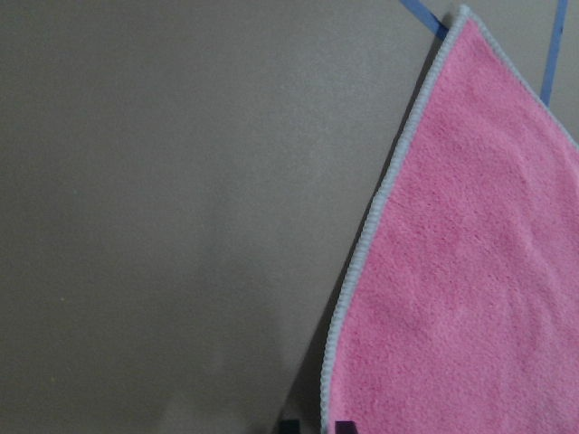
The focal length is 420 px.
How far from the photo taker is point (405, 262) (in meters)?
0.195

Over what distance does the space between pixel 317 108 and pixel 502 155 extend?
4.68 inches

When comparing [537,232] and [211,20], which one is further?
[537,232]

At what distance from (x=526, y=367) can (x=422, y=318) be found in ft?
0.271

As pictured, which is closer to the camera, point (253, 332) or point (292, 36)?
point (253, 332)

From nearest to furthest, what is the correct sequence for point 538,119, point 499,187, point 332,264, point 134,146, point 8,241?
point 8,241 → point 134,146 → point 332,264 → point 499,187 → point 538,119

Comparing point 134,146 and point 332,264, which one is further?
point 332,264

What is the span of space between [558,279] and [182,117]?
0.233m

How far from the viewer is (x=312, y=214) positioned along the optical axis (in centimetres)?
17.8

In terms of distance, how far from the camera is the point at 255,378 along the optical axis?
6.27 inches

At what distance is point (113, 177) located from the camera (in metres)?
0.142

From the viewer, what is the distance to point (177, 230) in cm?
15.1

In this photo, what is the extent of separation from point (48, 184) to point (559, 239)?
0.270 m

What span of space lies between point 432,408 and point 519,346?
0.230ft

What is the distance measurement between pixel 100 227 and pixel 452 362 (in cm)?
16.8

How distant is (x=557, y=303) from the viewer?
0.246 m

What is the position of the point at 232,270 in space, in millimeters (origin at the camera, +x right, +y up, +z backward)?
(-22, -20, -159)

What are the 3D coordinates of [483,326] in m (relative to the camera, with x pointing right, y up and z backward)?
(0.099, -0.055, -0.214)

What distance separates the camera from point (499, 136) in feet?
0.775

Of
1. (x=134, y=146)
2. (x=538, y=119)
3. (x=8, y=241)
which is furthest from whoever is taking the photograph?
(x=538, y=119)

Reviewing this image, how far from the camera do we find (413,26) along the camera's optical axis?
0.219 m

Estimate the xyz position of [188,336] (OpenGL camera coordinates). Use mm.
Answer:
(-36, -42, -149)

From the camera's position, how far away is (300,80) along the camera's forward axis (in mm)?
182
